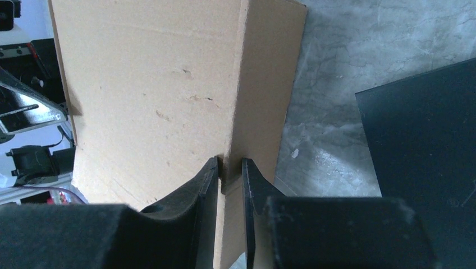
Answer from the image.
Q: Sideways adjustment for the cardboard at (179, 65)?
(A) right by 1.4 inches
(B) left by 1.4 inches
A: B
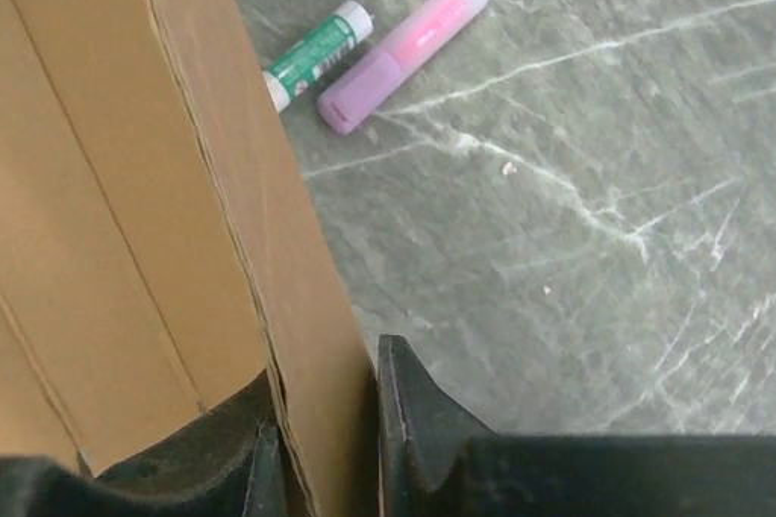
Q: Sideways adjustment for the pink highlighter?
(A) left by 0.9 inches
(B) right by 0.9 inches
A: B
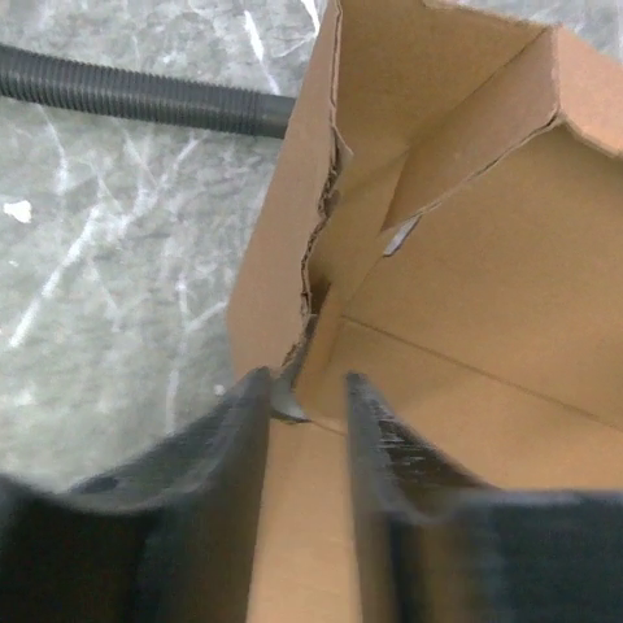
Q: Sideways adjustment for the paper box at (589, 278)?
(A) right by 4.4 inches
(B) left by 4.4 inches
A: A
